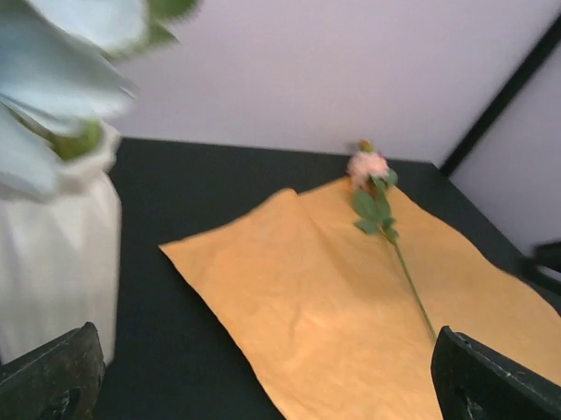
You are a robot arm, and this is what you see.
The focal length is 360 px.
> Suppose the vase located at (43, 256) were carried across to the other side of the gripper. Would the gripper then be to the right of it, as the camera sees it?
No.
> To push the vase located at (43, 256) off the nearer of the photo's left and right edges, which side of it do I poke, right or left?
Right.
